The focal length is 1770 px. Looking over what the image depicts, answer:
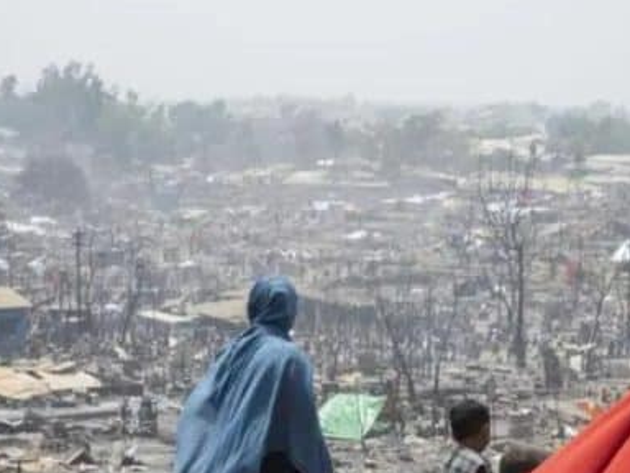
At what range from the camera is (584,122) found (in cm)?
2997

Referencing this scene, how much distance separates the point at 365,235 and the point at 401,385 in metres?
6.24

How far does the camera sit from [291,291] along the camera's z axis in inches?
132

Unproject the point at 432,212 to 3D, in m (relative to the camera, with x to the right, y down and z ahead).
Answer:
(2.02, -0.41, 30.34)

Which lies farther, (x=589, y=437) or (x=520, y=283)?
(x=520, y=283)

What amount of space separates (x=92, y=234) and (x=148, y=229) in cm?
105

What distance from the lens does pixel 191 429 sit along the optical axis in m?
3.36

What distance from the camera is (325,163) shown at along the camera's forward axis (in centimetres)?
3333

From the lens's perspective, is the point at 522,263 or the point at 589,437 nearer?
the point at 589,437

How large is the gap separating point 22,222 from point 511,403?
435 inches

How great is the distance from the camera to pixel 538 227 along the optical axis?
94.1 feet

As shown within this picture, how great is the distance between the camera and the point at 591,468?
9.74 ft

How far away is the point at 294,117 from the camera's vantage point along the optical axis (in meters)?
31.6

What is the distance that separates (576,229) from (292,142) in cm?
597

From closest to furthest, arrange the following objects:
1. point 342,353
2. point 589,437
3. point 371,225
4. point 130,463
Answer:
point 589,437 → point 130,463 → point 342,353 → point 371,225

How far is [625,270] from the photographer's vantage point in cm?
2591

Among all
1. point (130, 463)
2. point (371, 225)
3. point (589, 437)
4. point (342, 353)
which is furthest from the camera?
point (371, 225)

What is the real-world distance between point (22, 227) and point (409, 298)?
6.80 meters

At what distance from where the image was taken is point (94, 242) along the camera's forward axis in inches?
1194

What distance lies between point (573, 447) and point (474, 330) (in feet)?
78.4

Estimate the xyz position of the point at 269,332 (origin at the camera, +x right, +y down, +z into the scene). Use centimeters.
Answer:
(-8, 18, 333)

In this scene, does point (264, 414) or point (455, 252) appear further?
point (455, 252)

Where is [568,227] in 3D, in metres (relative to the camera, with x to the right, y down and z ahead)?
(4.13, -0.15, 28.67)
